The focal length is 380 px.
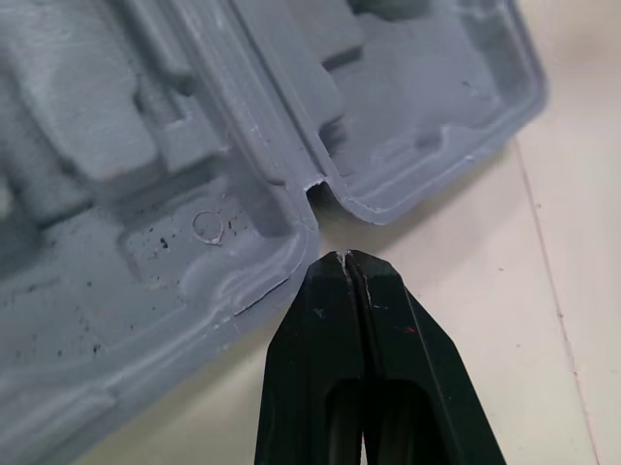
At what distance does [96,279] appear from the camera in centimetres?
8.5

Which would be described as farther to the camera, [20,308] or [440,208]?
[440,208]

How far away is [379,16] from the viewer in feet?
0.447

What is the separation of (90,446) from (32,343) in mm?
24

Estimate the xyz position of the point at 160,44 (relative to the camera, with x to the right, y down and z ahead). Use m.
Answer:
(-0.037, -0.046, 0.091)

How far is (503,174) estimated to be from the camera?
15.9 centimetres

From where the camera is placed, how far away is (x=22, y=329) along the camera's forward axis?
7.7cm

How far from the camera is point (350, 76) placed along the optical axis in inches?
4.88

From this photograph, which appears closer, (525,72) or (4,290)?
(4,290)

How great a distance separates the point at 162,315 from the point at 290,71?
0.250 feet

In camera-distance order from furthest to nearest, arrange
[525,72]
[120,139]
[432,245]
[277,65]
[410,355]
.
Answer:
1. [525,72]
2. [432,245]
3. [277,65]
4. [120,139]
5. [410,355]

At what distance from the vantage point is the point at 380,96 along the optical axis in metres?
0.130

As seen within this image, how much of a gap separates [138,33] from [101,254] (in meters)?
0.054

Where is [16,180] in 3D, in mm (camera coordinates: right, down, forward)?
(-60, -10, 76)

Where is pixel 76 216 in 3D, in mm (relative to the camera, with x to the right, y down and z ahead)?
(-54, -3, 86)

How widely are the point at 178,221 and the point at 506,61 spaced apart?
15.8 cm

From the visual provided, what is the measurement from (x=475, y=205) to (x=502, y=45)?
0.258 feet

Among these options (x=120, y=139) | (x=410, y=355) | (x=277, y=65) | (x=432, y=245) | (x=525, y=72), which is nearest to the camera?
(x=410, y=355)

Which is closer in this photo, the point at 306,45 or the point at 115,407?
the point at 115,407

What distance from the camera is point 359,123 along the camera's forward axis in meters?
0.124

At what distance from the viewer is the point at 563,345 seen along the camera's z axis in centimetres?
16.3

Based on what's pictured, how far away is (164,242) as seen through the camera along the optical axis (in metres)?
0.094

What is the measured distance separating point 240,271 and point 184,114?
43mm
